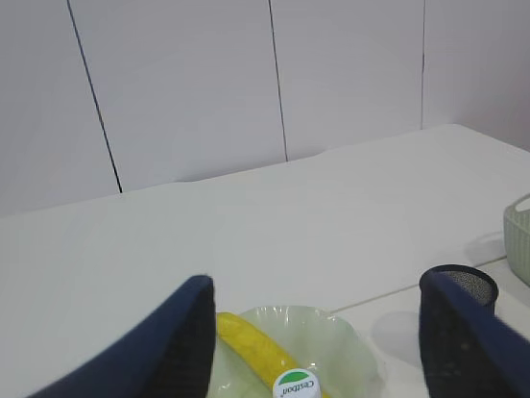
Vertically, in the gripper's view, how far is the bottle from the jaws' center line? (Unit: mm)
down 171
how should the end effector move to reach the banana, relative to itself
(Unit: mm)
left 63, down 295, forward 333
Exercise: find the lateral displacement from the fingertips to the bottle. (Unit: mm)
left 10
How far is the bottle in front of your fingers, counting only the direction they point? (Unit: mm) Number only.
142
